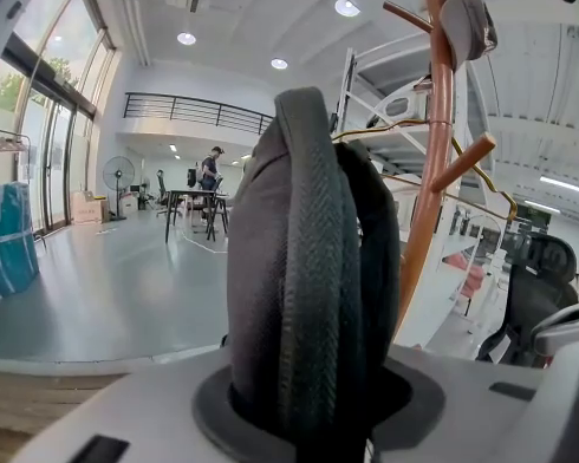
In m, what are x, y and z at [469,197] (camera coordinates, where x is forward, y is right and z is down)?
(1.201, 1.691, -0.373)

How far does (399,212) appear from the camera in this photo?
0.631 m

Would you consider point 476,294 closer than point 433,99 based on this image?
No

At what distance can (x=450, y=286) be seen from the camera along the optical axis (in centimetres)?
104.9

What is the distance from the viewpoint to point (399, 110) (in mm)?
557

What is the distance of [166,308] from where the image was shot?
1.058 meters

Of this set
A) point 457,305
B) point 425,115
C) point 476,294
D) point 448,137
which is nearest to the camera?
point 448,137

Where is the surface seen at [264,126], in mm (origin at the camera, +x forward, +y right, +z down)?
(5335, -855, -3318)

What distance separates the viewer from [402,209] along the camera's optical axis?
2.055 ft

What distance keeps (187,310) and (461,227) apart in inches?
89.49

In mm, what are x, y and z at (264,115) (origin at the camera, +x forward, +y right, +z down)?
(5204, -864, -3672)

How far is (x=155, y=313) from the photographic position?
3.244 ft

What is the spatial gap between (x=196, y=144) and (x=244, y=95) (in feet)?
6.702

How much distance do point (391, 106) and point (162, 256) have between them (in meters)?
2.362

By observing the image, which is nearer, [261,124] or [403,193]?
[403,193]

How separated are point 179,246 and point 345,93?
94.97 inches

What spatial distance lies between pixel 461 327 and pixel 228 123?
678.7 centimetres

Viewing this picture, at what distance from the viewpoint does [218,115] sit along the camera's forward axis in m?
4.632

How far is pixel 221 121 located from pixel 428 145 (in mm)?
5972

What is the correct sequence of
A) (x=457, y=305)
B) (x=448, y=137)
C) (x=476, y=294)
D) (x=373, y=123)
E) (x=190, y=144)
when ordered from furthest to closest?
(x=190, y=144), (x=457, y=305), (x=476, y=294), (x=373, y=123), (x=448, y=137)

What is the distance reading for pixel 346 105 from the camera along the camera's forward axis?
2.622 ft

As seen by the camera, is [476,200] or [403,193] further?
[476,200]

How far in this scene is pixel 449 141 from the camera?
0.537 ft
